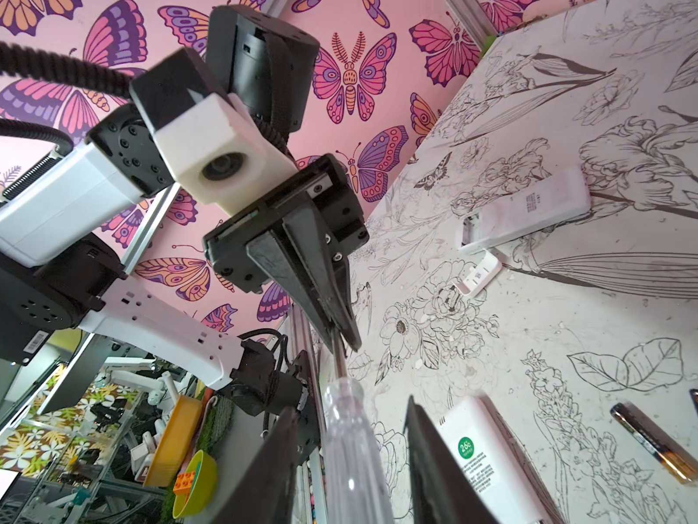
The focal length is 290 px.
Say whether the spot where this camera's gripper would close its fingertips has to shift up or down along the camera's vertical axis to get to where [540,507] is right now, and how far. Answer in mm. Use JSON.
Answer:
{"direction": "down", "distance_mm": 111}

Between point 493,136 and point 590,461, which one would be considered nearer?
point 590,461

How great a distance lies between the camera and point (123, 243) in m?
0.662

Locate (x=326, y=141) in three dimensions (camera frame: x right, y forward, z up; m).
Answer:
(-0.051, 0.679, 0.263)

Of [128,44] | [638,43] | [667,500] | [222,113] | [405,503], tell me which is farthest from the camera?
[128,44]

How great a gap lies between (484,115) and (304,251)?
490 mm

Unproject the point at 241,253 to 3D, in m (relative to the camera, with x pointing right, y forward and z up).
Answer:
(-0.066, 0.183, 0.005)

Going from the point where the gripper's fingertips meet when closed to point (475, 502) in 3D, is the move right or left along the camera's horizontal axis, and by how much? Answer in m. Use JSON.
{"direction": "right", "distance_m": 0.026}

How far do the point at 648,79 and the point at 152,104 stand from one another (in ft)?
1.459

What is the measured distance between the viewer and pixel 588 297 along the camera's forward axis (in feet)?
0.826

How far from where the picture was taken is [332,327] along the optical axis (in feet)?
0.529

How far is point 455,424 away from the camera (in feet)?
0.902

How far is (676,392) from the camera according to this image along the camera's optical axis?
0.616 ft

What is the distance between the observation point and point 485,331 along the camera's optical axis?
0.316 metres

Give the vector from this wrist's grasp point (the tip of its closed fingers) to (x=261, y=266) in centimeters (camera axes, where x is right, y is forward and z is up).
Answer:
(-5.0, 7.4, 4.6)

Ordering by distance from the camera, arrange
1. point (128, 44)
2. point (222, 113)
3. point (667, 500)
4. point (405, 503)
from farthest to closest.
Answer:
point (128, 44), point (405, 503), point (667, 500), point (222, 113)

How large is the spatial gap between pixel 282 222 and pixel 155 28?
0.630 metres

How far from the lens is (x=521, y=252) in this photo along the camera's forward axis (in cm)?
32.5

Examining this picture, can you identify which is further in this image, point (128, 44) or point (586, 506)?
point (128, 44)

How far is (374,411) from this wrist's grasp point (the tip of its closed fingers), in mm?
324

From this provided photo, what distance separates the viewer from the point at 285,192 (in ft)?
0.614

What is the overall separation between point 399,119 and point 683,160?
539 millimetres

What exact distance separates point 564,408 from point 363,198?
1.948 feet

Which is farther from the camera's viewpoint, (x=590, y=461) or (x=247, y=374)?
(x=247, y=374)

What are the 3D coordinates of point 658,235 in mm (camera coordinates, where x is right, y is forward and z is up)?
(246, 233, 20)

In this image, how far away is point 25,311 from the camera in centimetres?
31.3

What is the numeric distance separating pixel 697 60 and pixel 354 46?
0.537 meters
